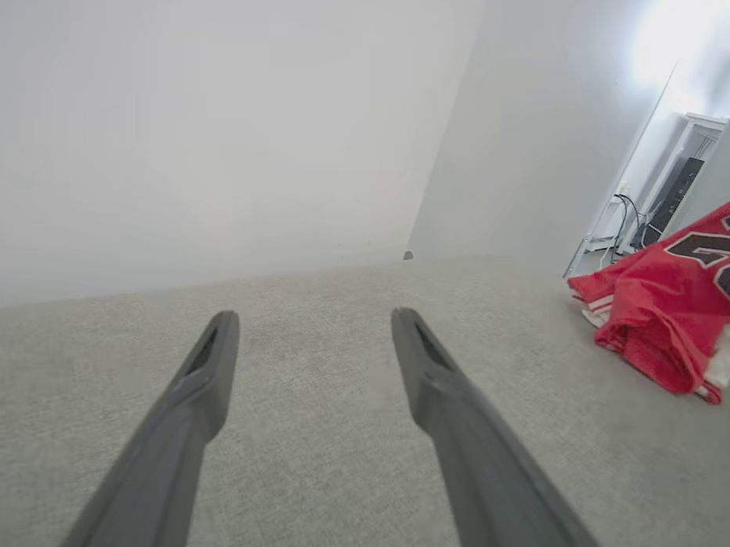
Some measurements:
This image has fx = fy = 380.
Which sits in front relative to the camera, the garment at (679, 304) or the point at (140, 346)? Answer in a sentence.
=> Checking the garment at (679, 304) against the point at (140, 346), the one with less depth is the point at (140, 346).
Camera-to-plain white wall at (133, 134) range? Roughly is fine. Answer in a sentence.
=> The camera is separated from the plain white wall at (133, 134) by 384 mm.
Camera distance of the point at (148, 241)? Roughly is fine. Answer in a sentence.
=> The z-distance from the camera to the point at (148, 241) is 441 mm.
